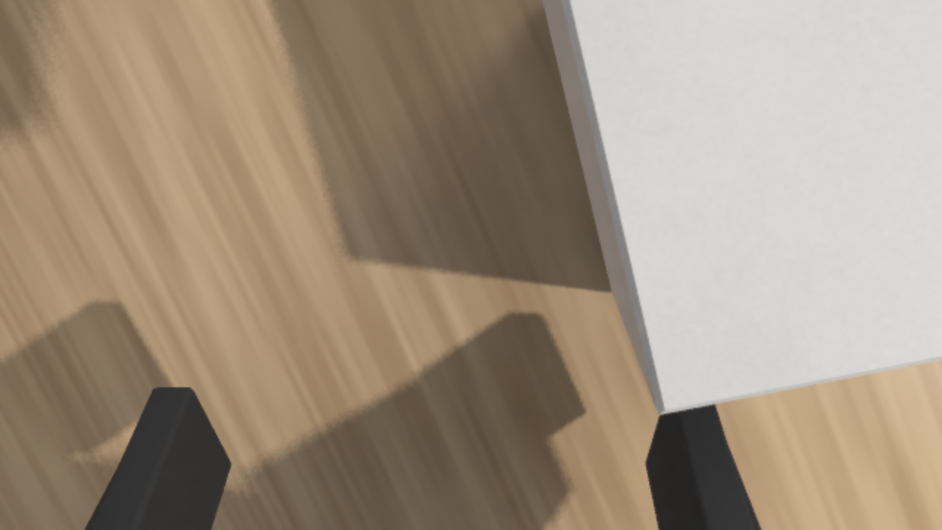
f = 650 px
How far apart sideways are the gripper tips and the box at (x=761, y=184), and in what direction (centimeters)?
Estimate: 4 centimeters right.
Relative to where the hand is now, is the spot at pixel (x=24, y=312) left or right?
Left, as far as I can tell.
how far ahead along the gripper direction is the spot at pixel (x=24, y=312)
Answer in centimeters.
The spot at pixel (x=24, y=312): 4 centimeters.
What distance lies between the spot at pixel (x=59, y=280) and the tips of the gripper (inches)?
4 inches away.
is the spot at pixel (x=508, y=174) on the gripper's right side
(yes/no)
yes
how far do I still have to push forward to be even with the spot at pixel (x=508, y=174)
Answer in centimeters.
Looks like 5 centimeters.
